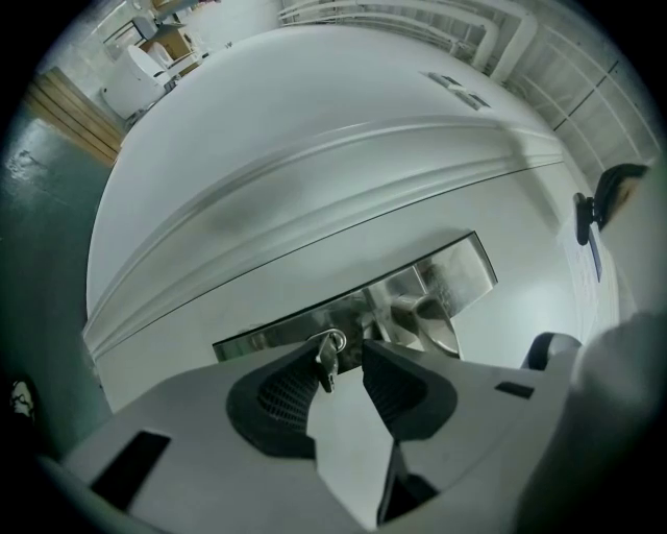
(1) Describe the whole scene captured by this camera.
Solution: A gripper with black ridged fingertips reaches toward a key in a shiny metal panel on a large white cabinet-like object. White pipes and a pale tiled wall are visible at the top right, while a dark greenish floor and some stacked wooden pieces appear on the left. The view is rounded and distorted, with dark corners.
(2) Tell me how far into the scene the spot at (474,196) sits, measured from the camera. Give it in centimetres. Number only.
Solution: 16.2
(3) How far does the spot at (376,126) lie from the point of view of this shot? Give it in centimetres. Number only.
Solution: 15.4
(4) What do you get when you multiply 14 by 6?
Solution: Multiplying 14 by 6 gives 84.
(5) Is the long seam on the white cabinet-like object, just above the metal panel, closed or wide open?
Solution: Closed
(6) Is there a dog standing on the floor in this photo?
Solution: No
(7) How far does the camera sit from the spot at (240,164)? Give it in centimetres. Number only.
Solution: 17.6
